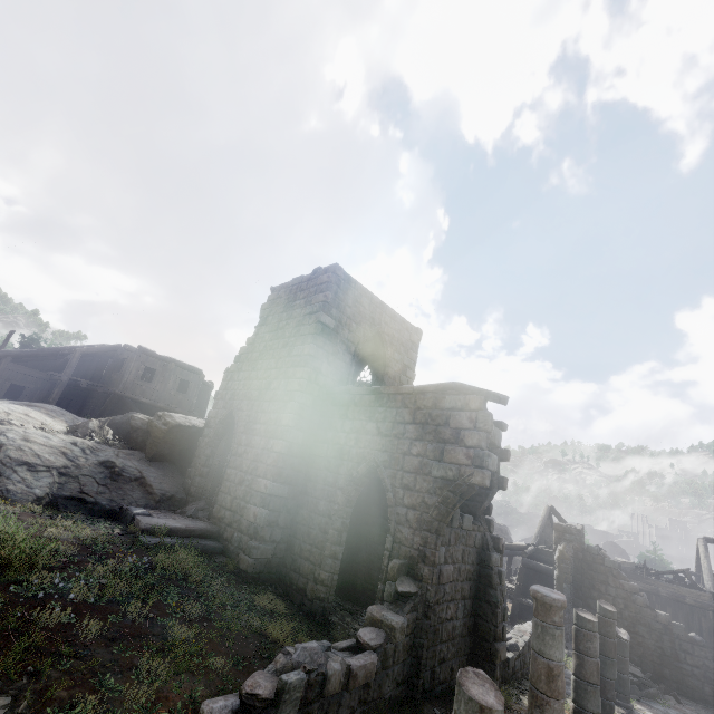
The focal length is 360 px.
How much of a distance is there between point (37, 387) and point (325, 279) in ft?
69.0

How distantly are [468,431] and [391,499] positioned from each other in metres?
2.63

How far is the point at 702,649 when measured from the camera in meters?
15.2

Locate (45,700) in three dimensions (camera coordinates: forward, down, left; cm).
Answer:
(438, 420, 382)

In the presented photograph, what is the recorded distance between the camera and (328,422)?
11867 mm

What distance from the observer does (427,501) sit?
8.45 meters

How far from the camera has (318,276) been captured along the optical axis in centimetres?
1384

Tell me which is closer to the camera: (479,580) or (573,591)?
(479,580)

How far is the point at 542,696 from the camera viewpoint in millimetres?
5926

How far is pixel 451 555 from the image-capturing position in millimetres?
8883

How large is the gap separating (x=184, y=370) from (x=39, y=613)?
67.0 feet

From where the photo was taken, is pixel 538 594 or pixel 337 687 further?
pixel 538 594

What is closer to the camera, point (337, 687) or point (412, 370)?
point (337, 687)

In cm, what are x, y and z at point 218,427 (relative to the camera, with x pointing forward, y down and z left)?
(1448, 287, 564)

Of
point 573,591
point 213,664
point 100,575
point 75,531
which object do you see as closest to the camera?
point 213,664

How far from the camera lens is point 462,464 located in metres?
8.23

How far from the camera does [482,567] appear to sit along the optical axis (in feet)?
32.9

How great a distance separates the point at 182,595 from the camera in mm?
7570

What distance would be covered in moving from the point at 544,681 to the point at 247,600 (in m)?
6.33

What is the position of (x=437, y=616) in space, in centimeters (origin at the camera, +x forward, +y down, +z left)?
(823, 598, -187)

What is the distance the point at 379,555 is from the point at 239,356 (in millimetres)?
9627

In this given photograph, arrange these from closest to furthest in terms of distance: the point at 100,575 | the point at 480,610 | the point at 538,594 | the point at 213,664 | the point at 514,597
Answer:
the point at 213,664
the point at 538,594
the point at 100,575
the point at 480,610
the point at 514,597

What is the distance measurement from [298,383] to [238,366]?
4.82 metres
